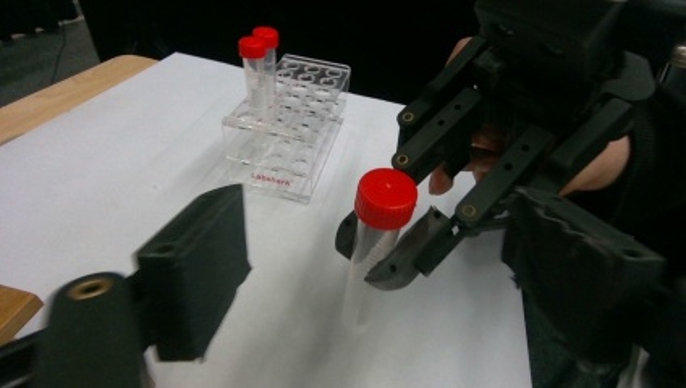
The red cap at (387, 189) is approximately 0.8 inches in width.
